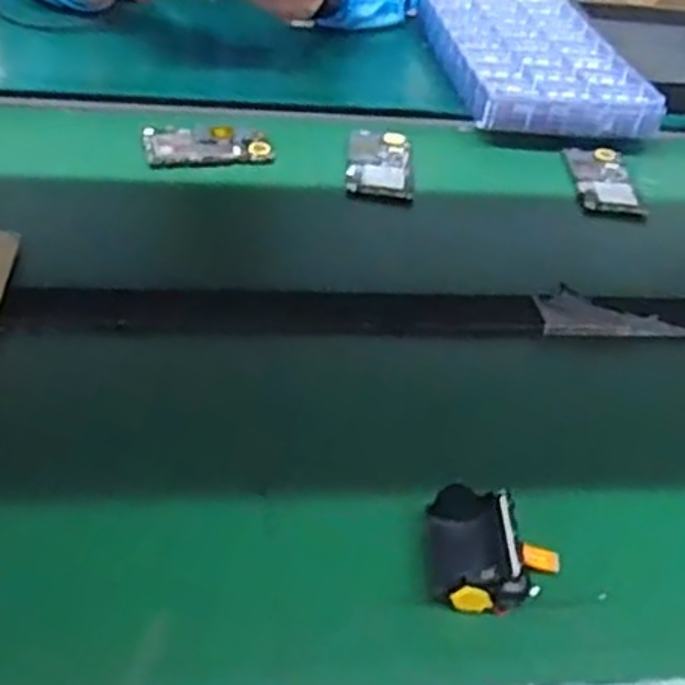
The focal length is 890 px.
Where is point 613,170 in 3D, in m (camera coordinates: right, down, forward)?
(0.285, -0.182, 0.940)

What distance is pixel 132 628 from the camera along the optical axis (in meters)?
0.498

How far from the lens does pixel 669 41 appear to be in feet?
3.943

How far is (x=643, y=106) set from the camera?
97.3 centimetres

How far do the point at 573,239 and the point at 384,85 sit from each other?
423 millimetres

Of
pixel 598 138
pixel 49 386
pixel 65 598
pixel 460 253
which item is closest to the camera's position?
pixel 65 598

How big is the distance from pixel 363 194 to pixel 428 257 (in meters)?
0.090

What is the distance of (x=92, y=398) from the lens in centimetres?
64.9

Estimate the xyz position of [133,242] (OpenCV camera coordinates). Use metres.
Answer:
(-0.200, -0.096, 0.848)

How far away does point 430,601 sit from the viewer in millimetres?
521

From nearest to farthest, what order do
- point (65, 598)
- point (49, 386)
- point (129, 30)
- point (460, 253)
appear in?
point (65, 598)
point (49, 386)
point (460, 253)
point (129, 30)

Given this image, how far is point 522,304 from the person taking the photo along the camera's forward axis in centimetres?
74.6

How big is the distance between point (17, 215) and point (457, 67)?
51.3cm

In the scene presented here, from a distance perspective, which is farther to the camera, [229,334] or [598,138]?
[598,138]

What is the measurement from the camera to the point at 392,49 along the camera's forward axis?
3.833 feet

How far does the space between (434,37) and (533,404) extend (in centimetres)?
56.1

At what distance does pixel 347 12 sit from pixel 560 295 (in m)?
0.548

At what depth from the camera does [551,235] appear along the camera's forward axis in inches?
34.57

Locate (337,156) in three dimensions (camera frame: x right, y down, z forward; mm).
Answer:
(-5, -184, 875)

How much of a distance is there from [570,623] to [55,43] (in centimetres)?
92.3

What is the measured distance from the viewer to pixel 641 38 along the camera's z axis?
120.3cm

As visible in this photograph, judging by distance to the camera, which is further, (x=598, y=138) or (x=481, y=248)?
(x=598, y=138)

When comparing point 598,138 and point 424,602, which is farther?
point 598,138
